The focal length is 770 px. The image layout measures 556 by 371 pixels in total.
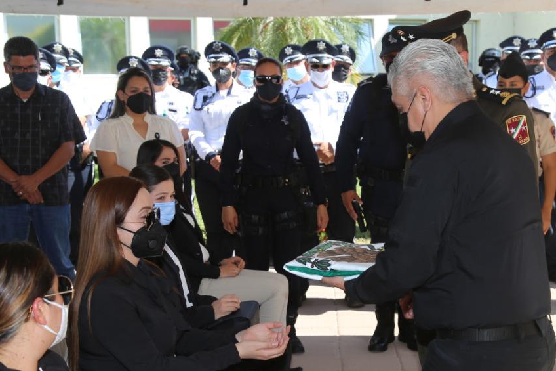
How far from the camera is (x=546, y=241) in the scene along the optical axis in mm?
6792

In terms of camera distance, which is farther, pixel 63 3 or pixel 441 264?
pixel 63 3

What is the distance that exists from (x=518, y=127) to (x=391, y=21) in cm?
1904

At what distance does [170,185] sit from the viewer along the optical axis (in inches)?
157

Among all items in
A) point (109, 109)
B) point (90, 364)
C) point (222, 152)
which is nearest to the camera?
point (90, 364)

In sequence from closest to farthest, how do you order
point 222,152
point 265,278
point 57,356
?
point 57,356 → point 265,278 → point 222,152

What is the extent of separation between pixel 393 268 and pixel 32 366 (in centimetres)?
106

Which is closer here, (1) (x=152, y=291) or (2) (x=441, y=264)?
(2) (x=441, y=264)

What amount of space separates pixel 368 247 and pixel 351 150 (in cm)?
235

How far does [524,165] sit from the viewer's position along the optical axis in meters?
2.43

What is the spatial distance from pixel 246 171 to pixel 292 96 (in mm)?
2476

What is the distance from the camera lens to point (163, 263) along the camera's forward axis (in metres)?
3.74

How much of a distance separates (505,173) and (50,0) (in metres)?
3.38

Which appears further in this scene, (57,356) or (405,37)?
(405,37)

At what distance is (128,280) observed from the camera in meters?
2.89

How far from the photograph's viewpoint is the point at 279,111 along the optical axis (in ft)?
18.4

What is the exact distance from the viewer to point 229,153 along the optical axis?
18.3 feet

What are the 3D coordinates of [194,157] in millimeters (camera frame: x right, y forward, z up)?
(-801, 7530, 264)

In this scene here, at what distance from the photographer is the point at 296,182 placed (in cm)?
559

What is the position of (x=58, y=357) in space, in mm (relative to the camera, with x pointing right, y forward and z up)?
(-636, 2280, -499)

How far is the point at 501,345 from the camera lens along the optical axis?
2.37 m

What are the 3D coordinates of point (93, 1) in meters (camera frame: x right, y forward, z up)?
(-1.13, 4.86, 1.12)

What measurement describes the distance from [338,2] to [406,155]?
106 cm
